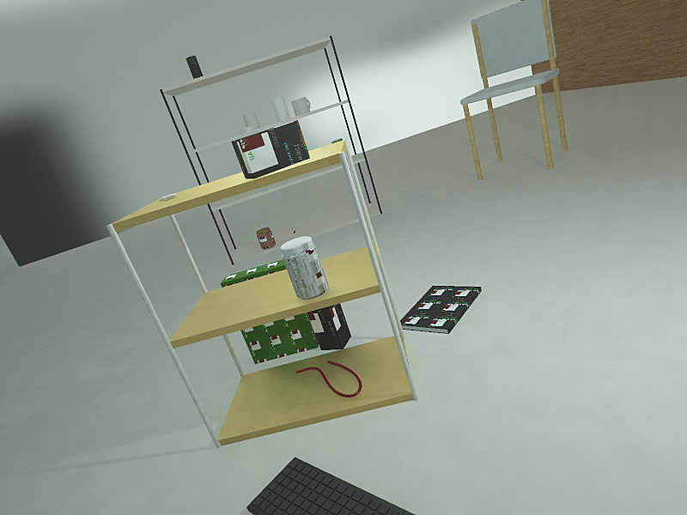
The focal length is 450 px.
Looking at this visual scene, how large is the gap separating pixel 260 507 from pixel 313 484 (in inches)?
4.07

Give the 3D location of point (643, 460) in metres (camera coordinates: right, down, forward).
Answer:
(0.466, 0.316, 0.696)

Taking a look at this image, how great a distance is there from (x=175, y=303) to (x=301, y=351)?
1069mm

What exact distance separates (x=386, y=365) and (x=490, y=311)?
0.345 meters

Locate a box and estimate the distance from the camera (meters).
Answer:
(270, 150), 0.850 meters

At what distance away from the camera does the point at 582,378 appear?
894 millimetres

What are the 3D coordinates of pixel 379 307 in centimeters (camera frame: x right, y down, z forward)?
(11.6, 16.4, 145.9)

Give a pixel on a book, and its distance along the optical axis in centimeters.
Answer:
(440, 309), 129.8 centimeters

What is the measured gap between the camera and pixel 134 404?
1352 millimetres

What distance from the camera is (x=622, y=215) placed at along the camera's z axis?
61.03 inches

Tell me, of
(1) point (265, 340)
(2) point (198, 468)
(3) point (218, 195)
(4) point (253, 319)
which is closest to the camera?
(3) point (218, 195)

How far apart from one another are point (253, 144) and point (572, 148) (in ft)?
7.752

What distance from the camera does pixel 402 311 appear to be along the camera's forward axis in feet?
4.558

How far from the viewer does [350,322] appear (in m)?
1.424

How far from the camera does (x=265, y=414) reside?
107.7cm

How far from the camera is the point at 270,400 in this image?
112.4 centimetres

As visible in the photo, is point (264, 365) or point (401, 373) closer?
point (401, 373)

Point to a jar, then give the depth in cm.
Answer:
[304, 268], 90.8 cm

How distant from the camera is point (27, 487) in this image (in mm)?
1125
